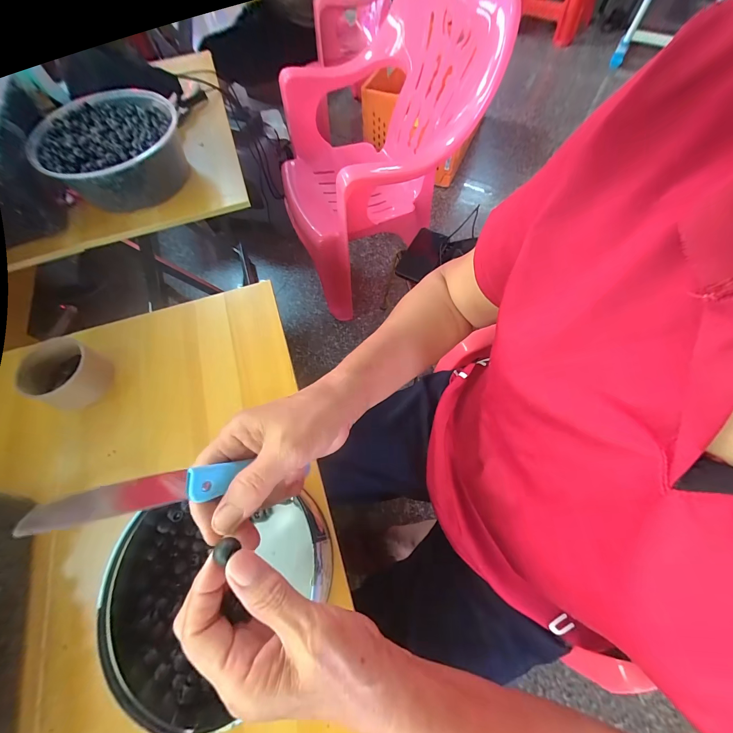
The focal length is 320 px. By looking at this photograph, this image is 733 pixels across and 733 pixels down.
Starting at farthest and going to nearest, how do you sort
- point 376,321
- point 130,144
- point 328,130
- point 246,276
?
1. point 328,130
2. point 246,276
3. point 376,321
4. point 130,144

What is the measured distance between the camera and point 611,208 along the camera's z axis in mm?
177

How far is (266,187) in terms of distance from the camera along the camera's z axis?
112.2cm

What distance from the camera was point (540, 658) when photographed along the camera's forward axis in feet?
1.259

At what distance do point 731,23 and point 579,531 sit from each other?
26.1 centimetres

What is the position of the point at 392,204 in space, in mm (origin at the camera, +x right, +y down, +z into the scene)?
(72, -444, 878)

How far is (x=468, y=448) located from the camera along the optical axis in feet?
1.108

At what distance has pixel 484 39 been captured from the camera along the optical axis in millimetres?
627

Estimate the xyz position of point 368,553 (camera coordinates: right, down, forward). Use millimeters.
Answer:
(6, 469, 801)

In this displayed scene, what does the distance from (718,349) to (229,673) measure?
0.904ft

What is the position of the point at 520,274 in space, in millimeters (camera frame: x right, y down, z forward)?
(108, -64, 223)

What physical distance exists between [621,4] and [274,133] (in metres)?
2.084

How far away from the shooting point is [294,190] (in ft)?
3.050

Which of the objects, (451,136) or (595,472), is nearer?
(595,472)

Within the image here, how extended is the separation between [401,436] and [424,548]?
0.186m

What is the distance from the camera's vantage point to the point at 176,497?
0.640 ft

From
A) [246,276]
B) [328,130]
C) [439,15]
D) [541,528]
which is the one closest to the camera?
[541,528]

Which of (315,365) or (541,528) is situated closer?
(541,528)

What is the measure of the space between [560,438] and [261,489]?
196 millimetres

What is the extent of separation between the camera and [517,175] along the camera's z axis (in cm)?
129.5

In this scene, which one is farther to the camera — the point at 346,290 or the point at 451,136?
the point at 346,290

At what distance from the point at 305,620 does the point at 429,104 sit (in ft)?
3.332

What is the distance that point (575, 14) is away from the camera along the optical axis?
151.6cm
